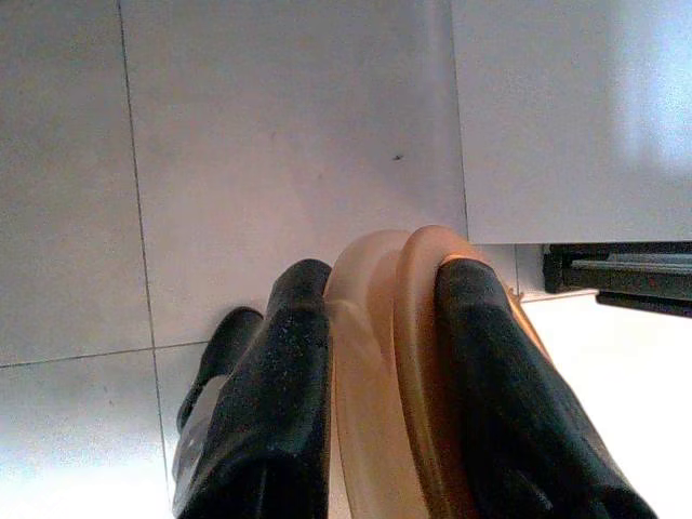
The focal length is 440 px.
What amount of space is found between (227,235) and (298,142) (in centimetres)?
18.0

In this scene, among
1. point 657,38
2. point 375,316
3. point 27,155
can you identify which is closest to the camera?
point 375,316

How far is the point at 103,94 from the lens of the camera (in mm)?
612

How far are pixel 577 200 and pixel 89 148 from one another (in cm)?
64.8

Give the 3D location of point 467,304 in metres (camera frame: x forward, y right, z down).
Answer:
(0.079, 0.021, 0.008)

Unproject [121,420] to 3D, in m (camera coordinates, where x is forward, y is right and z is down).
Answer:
(0.618, -0.320, 0.226)

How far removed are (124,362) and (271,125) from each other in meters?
0.405

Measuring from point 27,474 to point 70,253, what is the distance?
0.991 ft

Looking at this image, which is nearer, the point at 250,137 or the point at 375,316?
the point at 375,316

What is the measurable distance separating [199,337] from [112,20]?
46.5cm

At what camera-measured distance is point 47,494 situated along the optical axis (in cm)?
59.9

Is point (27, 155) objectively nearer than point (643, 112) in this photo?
No

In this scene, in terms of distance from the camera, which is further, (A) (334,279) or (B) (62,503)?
(B) (62,503)

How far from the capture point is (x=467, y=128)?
2.425ft

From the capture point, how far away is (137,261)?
619mm

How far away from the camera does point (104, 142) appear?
0.613m

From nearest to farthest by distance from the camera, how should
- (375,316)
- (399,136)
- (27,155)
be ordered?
(375,316) → (27,155) → (399,136)

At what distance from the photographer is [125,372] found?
0.618 meters

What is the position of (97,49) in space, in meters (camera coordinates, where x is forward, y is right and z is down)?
(0.609, -0.349, -0.293)

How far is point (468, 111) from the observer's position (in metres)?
0.729

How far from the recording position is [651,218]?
436mm

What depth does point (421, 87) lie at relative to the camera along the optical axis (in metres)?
0.737
